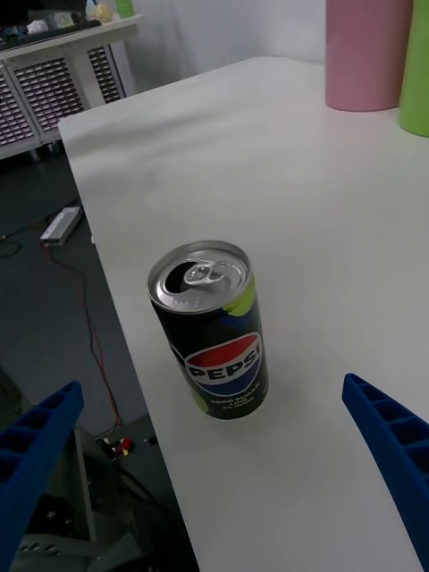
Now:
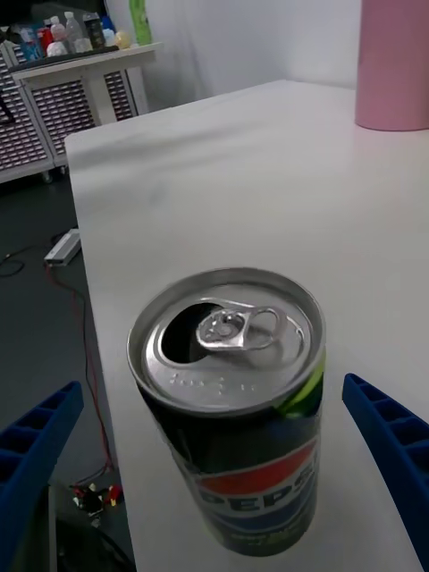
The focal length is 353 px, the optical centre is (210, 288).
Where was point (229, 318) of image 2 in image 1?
[201, 269]
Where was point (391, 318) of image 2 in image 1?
[331, 272]
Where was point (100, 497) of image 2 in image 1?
[113, 448]
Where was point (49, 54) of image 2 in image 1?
[30, 31]
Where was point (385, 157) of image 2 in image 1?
[346, 138]
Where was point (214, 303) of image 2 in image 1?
[193, 261]
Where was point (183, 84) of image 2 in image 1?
[167, 56]
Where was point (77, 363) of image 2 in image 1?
[81, 336]
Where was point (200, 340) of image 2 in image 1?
[186, 280]
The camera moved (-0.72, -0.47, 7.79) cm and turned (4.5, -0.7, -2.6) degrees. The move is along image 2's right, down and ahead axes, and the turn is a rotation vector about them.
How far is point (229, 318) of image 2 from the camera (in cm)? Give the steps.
Same point in image 1: (201, 269)
Lens distortion: small
With the camera's turn undone = (201, 269) rotated by (-4.5, 0.7, 2.6) degrees = (206, 296)
Parallax in x = 206 - 229 = -23 px
Pixels from centre = 206 - 210 = -4 px
Depth = (focal length * move right - pixels from centre * move ahead) / parallax = (353 * (-0.72) - (-4) * 7.79) / (-23) = (-254.16 - (-31.16)) / (-23) = -223 / (-23) = 9.7 cm
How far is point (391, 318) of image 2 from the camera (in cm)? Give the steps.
Same point in image 1: (331, 272)
Lens distortion: small
With the camera's turn undone = (331, 272) rotated by (-4.5, 0.7, 2.6) degrees = (336, 305)
Parallax in x = 336 - 391 = -55 px
Pixels from centre = 336 - 210 = 126 px
Depth = (focal length * move right - pixels from centre * move ahead) / parallax = (353 * (-0.72) - 126 * 7.79) / (-55) = (-254.16 - 981.54) / (-55) = -1235.7 / (-55) = 22.5 cm
